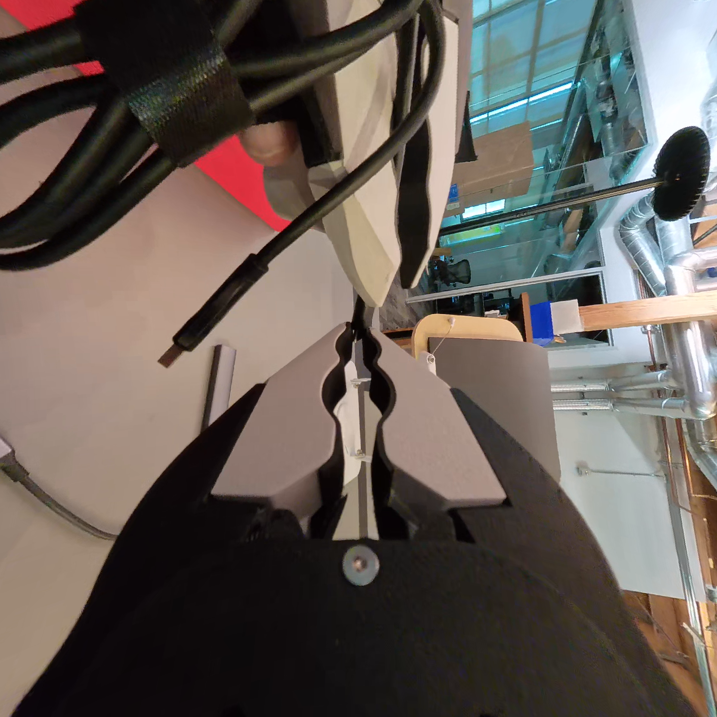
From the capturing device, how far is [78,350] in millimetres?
197

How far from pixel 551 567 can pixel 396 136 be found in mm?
109

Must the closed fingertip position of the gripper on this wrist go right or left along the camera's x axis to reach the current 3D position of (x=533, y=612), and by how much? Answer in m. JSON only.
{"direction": "right", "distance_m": 0.026}

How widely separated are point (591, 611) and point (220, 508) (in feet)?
0.221

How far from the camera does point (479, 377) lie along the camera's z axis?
0.494 meters

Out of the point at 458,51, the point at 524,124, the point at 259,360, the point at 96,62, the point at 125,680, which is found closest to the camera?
the point at 125,680

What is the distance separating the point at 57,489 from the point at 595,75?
6.491 metres

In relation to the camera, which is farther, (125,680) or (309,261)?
(309,261)

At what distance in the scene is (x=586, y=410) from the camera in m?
3.866

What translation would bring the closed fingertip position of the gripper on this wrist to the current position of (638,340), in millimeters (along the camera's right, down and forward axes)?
(3143, -189, 3230)

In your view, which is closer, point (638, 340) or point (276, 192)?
point (276, 192)

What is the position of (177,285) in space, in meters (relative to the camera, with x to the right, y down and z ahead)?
(-0.161, -0.065, 0.268)

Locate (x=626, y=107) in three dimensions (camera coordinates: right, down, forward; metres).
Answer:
(3.053, -2.866, 3.432)

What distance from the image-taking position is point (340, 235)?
103mm

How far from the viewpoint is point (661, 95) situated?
2472 mm

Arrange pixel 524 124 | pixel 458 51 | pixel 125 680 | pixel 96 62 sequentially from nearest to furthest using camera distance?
pixel 125 680 → pixel 458 51 → pixel 96 62 → pixel 524 124

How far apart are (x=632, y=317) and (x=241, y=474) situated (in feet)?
10.381

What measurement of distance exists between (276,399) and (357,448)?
53.2 cm

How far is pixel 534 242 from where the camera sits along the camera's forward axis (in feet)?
16.347

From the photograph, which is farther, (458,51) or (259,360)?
(259,360)

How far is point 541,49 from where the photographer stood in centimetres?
451.9

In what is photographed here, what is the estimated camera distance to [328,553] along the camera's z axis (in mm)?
51

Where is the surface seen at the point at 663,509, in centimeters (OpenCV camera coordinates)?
(364.5, 180.4, 359.2)

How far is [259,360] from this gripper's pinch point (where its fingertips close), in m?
0.240

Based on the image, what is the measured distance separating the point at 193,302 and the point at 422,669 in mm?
307

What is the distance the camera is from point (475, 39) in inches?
164.50

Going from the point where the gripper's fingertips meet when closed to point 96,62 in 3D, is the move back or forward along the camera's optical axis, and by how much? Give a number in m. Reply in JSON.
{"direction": "forward", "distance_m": 0.056}
